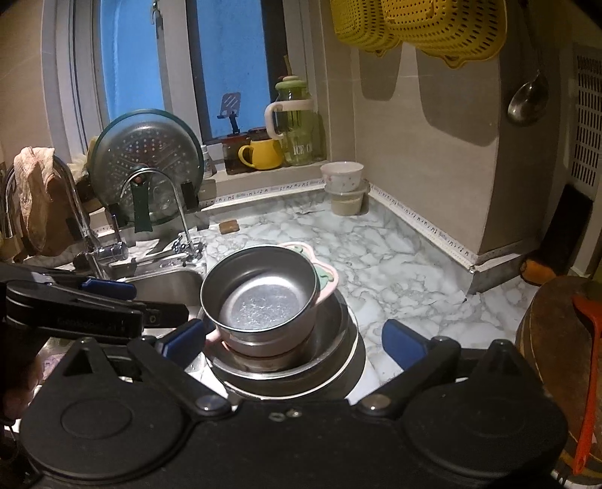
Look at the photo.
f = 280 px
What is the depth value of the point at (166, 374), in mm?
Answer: Somewhere near 65mm.
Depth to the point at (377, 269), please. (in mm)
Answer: 521mm.
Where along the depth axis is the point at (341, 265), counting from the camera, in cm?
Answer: Looks like 54.5cm.
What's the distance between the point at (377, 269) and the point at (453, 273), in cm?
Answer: Roughly 14.8cm in a straight line.
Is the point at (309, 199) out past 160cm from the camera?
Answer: No
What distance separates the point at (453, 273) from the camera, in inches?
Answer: The depth is 17.6in.
